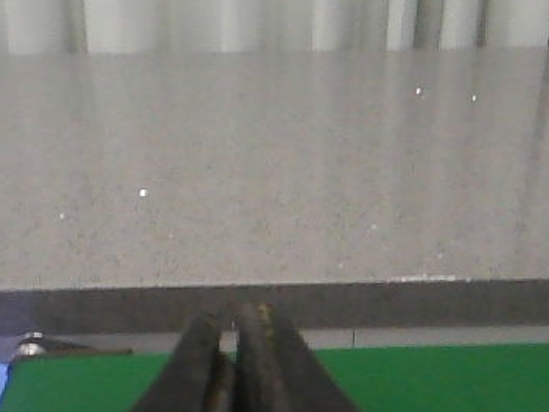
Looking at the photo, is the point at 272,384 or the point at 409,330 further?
the point at 409,330

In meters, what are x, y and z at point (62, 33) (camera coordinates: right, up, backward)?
(-0.307, 0.251, -1.093)

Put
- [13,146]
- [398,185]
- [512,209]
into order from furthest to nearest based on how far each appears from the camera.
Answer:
[13,146], [398,185], [512,209]

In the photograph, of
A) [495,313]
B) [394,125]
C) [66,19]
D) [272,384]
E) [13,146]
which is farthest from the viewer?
[66,19]

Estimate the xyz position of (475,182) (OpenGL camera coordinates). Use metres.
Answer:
(0.178, 0.021, -0.687)

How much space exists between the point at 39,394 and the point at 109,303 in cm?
8.7

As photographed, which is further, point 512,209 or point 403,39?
point 403,39

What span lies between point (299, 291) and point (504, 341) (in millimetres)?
156

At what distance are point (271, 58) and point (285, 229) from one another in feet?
1.75

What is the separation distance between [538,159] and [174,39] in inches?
23.04

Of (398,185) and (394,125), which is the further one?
(394,125)

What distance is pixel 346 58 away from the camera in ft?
3.57

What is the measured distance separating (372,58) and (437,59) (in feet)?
0.30

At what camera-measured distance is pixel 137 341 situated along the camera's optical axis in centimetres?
54.7

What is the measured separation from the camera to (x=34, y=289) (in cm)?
52.4

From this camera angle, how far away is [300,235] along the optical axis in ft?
1.95

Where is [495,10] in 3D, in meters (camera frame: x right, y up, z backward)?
(0.323, 0.287, -1.132)

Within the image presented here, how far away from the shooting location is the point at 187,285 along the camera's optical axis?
0.53 m

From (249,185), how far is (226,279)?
0.16 meters

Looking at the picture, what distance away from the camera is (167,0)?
1.09 metres

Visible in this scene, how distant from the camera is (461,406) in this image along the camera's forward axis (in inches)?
18.02

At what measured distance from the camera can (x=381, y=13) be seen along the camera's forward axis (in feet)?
3.66

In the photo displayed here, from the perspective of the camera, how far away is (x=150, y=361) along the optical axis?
491 mm
